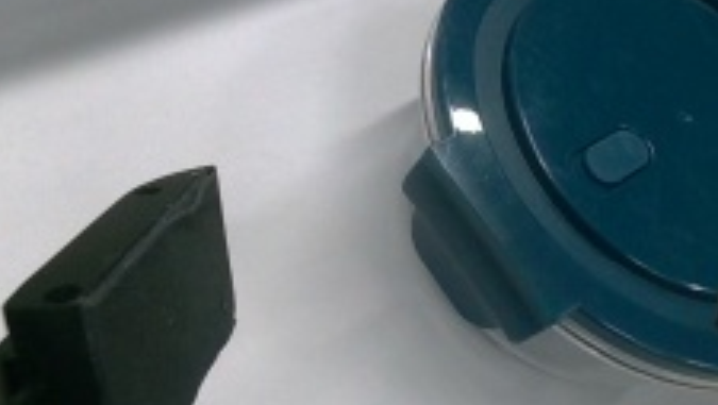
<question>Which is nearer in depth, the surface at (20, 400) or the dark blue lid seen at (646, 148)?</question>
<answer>The surface at (20, 400).</answer>
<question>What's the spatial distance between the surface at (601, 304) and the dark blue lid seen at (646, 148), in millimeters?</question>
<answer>49 millimetres.</answer>
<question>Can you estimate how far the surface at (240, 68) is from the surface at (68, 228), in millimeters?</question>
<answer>78 millimetres.</answer>
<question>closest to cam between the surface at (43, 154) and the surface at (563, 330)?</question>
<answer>The surface at (563, 330).</answer>
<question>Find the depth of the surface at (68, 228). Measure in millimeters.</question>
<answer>197 millimetres.</answer>
